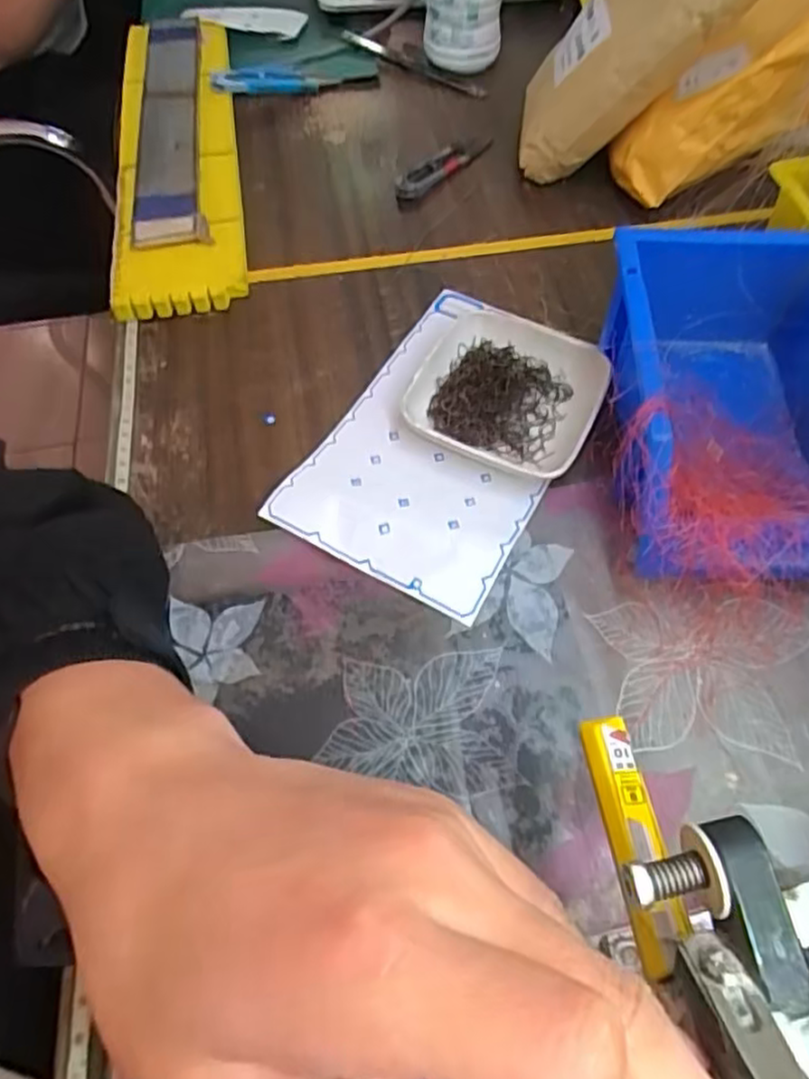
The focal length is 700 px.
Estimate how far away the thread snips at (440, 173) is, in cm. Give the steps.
Edges: (401, 205), (492, 139)
Physical span ≈ 8.5 cm
Span in the image = √((492 − 401)² + (205 − 139)²) = 112 px
Depth = focal length × physical span / span in the image = 700 × 8.5 / 112 = 53.1 cm
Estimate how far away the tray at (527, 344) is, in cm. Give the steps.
Edges: (421, 362), (593, 425)
Physical span ≈ 10.3 cm
Span in the image = √((593 − 421)² + (425 − 362)²) = 183 px
Depth = focal length × physical span / span in the image = 700 × 10.3 / 183 = 39.4 cm
